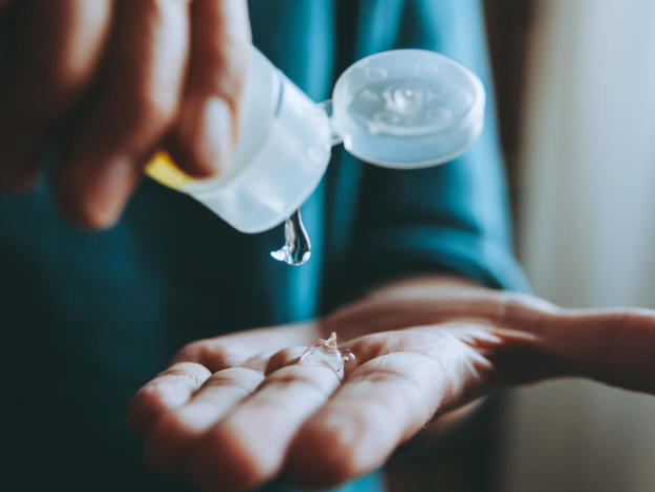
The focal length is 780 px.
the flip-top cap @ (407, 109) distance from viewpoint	15.2 centimetres.
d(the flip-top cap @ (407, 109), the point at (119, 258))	10.3 centimetres.
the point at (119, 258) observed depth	22.2 centimetres.
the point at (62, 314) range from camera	21.7 centimetres.
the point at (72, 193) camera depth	10.9 centimetres.
